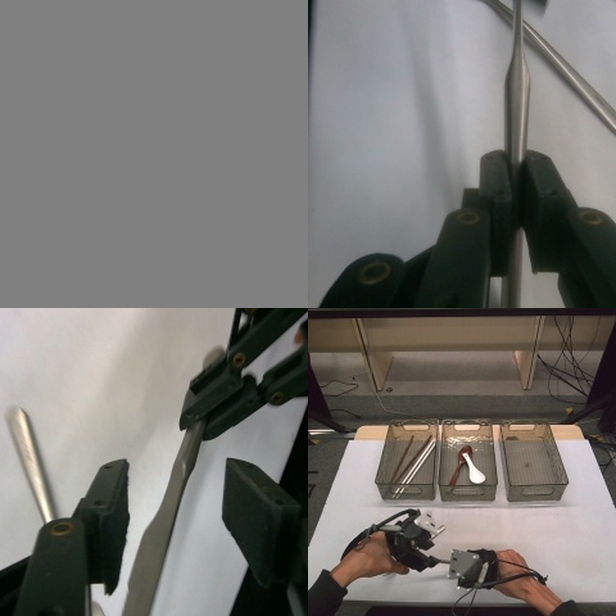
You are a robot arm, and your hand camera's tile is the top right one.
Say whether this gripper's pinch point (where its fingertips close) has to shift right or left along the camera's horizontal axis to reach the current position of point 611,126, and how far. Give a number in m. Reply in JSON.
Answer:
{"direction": "right", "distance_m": 0.079}

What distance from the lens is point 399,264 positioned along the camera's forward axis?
0.059 m

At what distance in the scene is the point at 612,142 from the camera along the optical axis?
171mm

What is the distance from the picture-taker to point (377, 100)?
0.136m

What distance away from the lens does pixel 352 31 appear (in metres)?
0.142

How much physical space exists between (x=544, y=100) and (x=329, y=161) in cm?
11.9

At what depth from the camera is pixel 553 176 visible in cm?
8.0

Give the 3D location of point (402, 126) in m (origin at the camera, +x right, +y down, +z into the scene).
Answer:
(-0.028, -0.013, 0.135)

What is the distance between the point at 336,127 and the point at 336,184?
25 mm

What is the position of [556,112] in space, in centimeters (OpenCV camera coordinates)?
(5.8, -2.5, 16.5)

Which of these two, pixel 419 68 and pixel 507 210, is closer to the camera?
pixel 507 210

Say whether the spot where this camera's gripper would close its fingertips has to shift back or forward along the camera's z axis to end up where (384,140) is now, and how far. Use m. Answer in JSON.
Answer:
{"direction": "forward", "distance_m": 0.020}

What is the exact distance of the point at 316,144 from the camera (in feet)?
0.401

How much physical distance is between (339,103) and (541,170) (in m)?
0.096

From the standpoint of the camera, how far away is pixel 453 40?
15.8 centimetres

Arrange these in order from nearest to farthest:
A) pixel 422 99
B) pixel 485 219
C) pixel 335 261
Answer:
pixel 485 219 → pixel 335 261 → pixel 422 99

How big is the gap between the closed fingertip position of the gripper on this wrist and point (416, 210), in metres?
0.046

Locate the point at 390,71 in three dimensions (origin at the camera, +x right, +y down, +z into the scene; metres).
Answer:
(-0.035, -0.041, 0.142)

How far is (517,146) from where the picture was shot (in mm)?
86

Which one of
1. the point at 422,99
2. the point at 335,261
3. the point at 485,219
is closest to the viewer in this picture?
the point at 485,219

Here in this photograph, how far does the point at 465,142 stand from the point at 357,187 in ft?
0.176

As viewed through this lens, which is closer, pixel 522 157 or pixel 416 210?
pixel 522 157

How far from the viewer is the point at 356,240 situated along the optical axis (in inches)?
4.55

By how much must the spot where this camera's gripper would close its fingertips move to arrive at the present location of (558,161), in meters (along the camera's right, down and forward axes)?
(0.036, -0.003, 0.044)

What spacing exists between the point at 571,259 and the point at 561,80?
138 mm

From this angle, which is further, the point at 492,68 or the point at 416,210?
the point at 492,68
